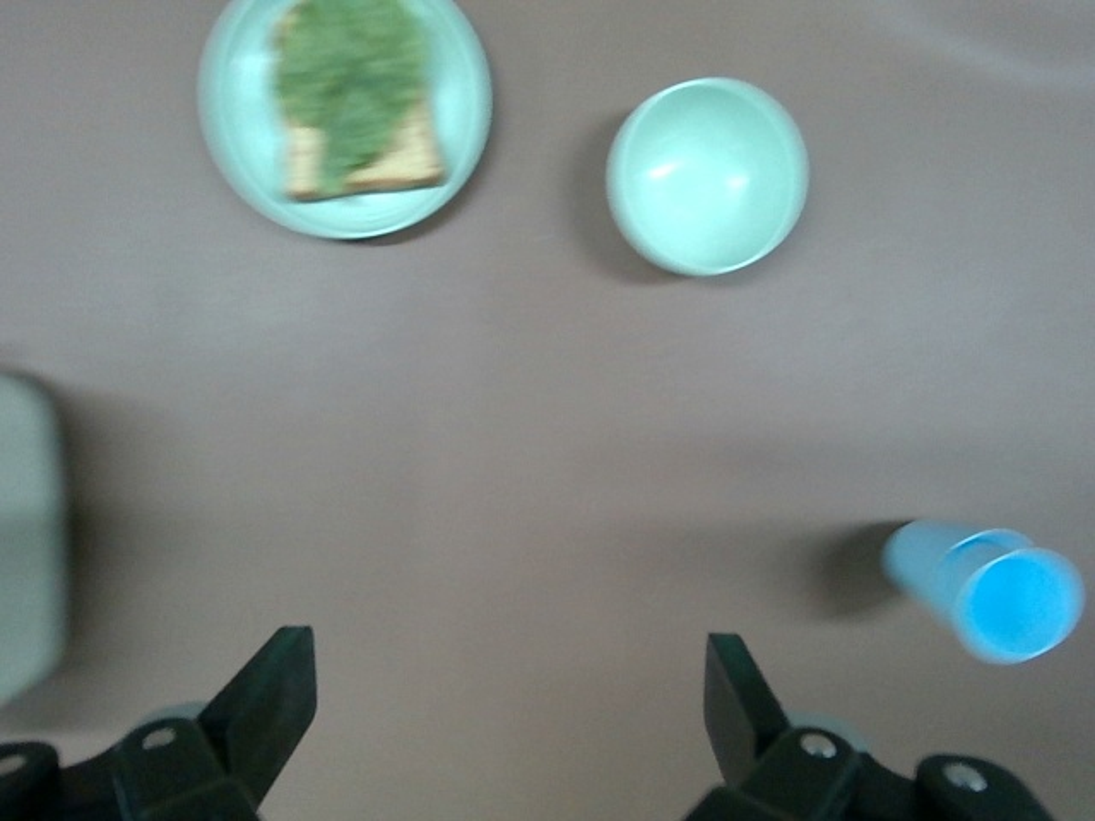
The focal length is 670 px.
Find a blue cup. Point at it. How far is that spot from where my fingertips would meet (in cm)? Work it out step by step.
Where the fingertips would meet: pixel (511, 668), depth ≈ 16.4 cm
Blue cup: pixel (1005, 594), depth ≈ 46.2 cm
Ahead = object depth − fingertip depth = 46.2 − 16.4 = 29.8 cm
Right of the fingertips ≈ 32.8 cm
Down from the fingertips ≈ 6.2 cm
Straight-line distance = √(ahead² + right² + down²) = √(29.8² + 32.8² + 6.2²) = 44.7 cm
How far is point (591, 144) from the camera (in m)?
0.513
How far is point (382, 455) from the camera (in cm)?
52.4
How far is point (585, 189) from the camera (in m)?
0.515
